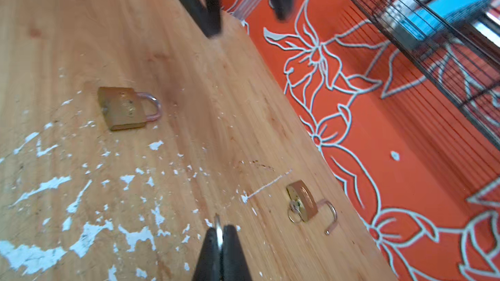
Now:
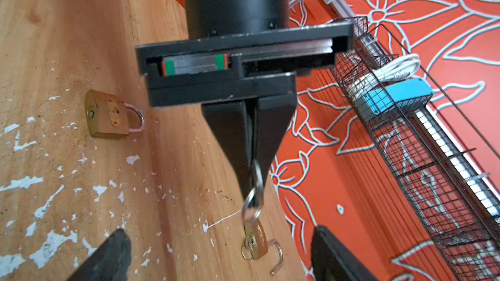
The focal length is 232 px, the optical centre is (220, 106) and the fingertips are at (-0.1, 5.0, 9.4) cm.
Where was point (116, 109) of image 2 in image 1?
[129, 100]
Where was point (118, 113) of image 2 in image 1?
[132, 104]
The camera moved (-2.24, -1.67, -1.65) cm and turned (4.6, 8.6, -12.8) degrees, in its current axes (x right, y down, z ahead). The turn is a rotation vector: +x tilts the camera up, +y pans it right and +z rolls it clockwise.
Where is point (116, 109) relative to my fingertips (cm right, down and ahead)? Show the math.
Same point in image 1: (129, 100)
Lens distortion: small
Corrected for the turn = (129, 100) rotated by (-4.6, -8.6, 12.8) degrees = (88, 93)
Parallax in x = 88 - 116 = -28 px
Pixels from centre = 88 - 220 = -132 px
Depth = (focal length * move right - pixels from centre * move ahead) / parallax = (232 * (-2.24) - (-132) * (-1.65)) / (-28) = (-519.68 - 217.8) / (-28) = -737.48 / (-28) = 26.3 cm
Right of the camera = (x - centre x) * depth / focal length = (116 - 220) * 26.3 / 232 = -11.8 cm
Down from the camera = (y - centre y) * depth / focal length = (109 - 106) * 26.3 / 232 = 0.3 cm
From the fingertips = (right, down, depth) - fingertips = (-11.8, 0.3, 26.3) - (-0.1, 5.0, 9.4) = (-11.7, -4.7, 16.9) cm
Would the fingertips close on that exact spot? no
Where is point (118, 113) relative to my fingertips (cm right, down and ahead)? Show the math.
Same point in image 1: (132, 104)
Lens distortion: small
Corrected for the turn = (132, 104) rotated by (-4.6, -8.6, 12.8) degrees = (91, 98)
Parallax in x = 91 - 118 = -27 px
Pixels from centre = 91 - 220 = -129 px
Depth = (focal length * move right - pixels from centre * move ahead) / parallax = (232 * (-2.24) - (-129) * (-1.65)) / (-27) = (-519.68 - 212.85) / (-27) = -732.53 / (-27) = 27.1 cm
Right of the camera = (x - centre x) * depth / focal length = (118 - 220) * 27.1 / 232 = -11.9 cm
Down from the camera = (y - centre y) * depth / focal length = (113 - 106) * 27.1 / 232 = 0.8 cm
From the fingertips = (right, down, depth) - fingertips = (-11.9, 0.8, 27.1) - (-0.1, 5.0, 9.4) = (-11.8, -4.2, 17.7) cm
Would the fingertips close on that exact spot? no
